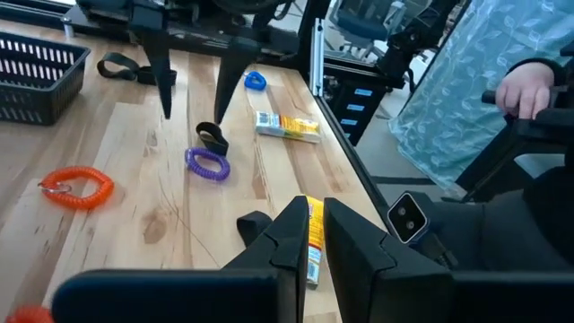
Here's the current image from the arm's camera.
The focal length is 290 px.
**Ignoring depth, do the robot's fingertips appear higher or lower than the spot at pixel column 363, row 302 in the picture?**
higher

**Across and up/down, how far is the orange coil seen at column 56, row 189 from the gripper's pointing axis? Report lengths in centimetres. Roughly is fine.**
left by 22 cm / down by 5 cm

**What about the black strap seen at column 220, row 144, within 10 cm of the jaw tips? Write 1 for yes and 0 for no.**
0

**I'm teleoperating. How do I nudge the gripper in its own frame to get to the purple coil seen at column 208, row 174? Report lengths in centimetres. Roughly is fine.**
left by 10 cm / down by 7 cm / forward by 20 cm

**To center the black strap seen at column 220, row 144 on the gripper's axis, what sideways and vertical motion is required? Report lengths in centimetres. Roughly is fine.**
left by 9 cm / down by 4 cm

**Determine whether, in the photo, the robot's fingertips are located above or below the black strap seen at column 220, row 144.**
below

